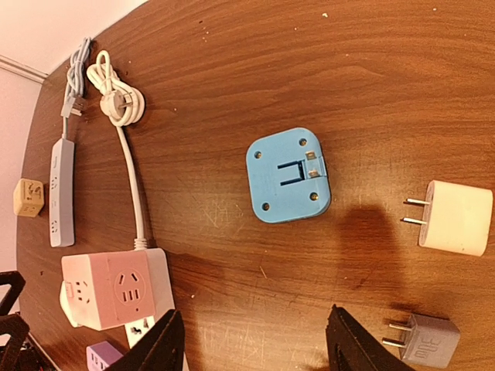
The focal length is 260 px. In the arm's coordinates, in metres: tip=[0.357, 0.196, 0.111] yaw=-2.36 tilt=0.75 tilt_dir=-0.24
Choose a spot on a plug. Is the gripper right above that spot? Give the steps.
Plug: pixel (454, 223)
Spot straight below the gripper: (316, 282)
Gap right in the image ≈ 0.095 m
Gap up in the image ≈ 0.035 m
Image right, in the arm's axes = (cos(yaw), sin(yaw)) = (cos(-2.36), sin(-2.36)) = (-0.710, -0.704)
Image up, in the arm's axes = (-sin(yaw), cos(yaw)) = (0.704, -0.710)
Move = gap right × image right + gap up × image up = 0.095 × (-0.710, -0.704) + 0.035 × (0.704, -0.710) = (-0.043, -0.092) m
New position = tip + move = (0.357, 0.196) + (-0.043, -0.092) = (0.314, 0.104) m
Length of the move = √((-0.043)² + (-0.092)²) = 0.102 m
Lined up (within 0.02 m)? 0.102 ≥ 0.02, so no
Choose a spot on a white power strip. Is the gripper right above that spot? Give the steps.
White power strip: pixel (63, 152)
Spot straight below the gripper: (316, 282)
Gap right in the image ≈ -0.370 m
Gap up in the image ≈ 0.161 m
Image right, in the arm's axes = (cos(yaw), sin(yaw)) = (cos(-2.36), sin(-2.36)) = (-0.710, -0.704)
Image up, in the arm's axes = (-sin(yaw), cos(yaw)) = (0.704, -0.710)
Move = gap right × image right + gap up × image up = -0.370 × (-0.710, -0.704) + 0.161 × (0.704, -0.710) = (0.376, 0.146) m
New position = tip + move = (0.357, 0.196) + (0.376, 0.146) = (0.733, 0.342) m
Length of the move = √(0.376² + 0.146²) = 0.403 m
Lined up (within 0.02 m)? 0.403 ≥ 0.02, so no
